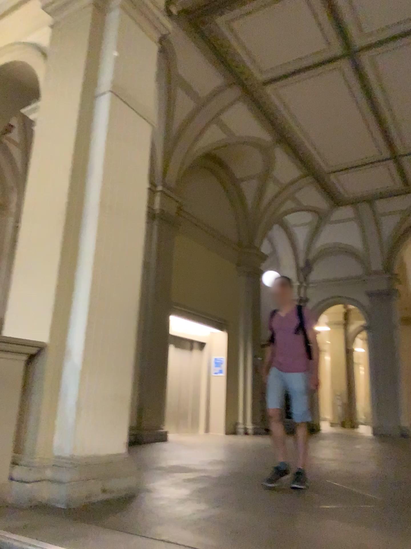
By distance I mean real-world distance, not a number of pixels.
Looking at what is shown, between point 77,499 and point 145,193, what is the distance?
246 centimetres

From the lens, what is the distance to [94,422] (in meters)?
3.26

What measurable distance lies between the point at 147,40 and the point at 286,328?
3.01 metres

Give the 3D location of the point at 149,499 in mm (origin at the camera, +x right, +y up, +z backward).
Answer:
(-380, -1522, -3078)

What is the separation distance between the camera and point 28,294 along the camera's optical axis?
3428mm

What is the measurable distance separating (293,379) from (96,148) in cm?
262

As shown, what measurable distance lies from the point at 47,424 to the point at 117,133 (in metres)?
2.34

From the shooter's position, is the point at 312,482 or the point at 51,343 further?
the point at 312,482

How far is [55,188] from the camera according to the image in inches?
142

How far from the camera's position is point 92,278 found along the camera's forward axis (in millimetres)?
3459

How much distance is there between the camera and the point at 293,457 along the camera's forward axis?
13.4 ft

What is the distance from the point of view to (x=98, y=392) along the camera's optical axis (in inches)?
131

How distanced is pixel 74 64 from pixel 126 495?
3457 millimetres

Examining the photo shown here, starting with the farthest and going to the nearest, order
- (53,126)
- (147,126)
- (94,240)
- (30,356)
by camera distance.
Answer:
(147,126) → (53,126) → (94,240) → (30,356)

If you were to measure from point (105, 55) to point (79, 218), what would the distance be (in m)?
1.50

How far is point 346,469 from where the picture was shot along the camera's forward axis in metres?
4.77

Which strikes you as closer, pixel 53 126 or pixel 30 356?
pixel 30 356

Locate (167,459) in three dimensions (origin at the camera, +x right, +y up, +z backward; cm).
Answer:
(-42, -199, -491)

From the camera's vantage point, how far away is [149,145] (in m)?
4.26

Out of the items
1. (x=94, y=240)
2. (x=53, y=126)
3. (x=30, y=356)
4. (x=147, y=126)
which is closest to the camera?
(x=30, y=356)

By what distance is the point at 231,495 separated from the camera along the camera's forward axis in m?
3.32

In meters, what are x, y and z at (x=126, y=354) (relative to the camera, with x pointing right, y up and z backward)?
(-0.61, -0.62, -3.51)

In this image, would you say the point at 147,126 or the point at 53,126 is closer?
the point at 53,126
